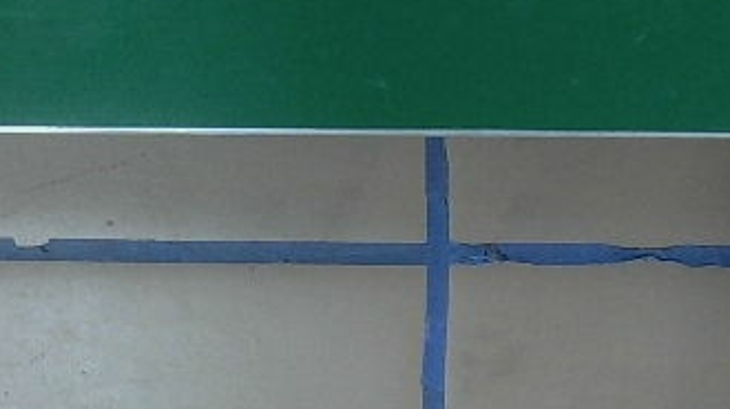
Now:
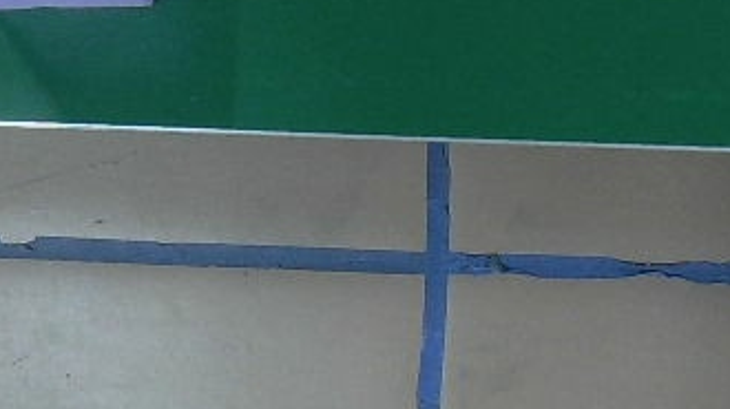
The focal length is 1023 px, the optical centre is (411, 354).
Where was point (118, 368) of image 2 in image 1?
[132, 363]
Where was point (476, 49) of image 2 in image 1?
[470, 45]
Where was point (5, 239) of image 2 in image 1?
[20, 242]
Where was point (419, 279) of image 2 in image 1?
[420, 270]
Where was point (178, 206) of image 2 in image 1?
[186, 205]
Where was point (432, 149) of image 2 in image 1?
[430, 143]
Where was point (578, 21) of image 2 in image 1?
[567, 15]
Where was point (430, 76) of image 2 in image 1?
[427, 72]
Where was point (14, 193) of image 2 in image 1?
[27, 197]
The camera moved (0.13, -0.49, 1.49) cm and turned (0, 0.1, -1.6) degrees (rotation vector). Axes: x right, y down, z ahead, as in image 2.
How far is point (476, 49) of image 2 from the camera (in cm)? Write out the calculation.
Match in image 1: (470, 45)
Lens distortion: small
With the camera's turn undone = (470, 45) rotated by (0, -0.1, 1.6) degrees = (477, 47)
Shift in y = 47 - 49 = -2 px, too small to triangulate
Estimated depth ≈ 36.2 cm
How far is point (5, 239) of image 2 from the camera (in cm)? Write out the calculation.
Match in image 1: (20, 242)
Lens distortion: small
With the camera's turn undone = (20, 242) rotated by (0, -0.1, 1.6) degrees = (21, 231)
Shift in x = 21 - 5 = 16 px
Pixels from centre = 21 - 411 = -390 px
Depth = (focal length · move right - pixels from centre · move ahead) / shift = (1023 · 0.13 - (-390) · 1.49) / 16 = (132.99 - (-581.1)) / 16 = 714.09 / 16 = 44.6 cm
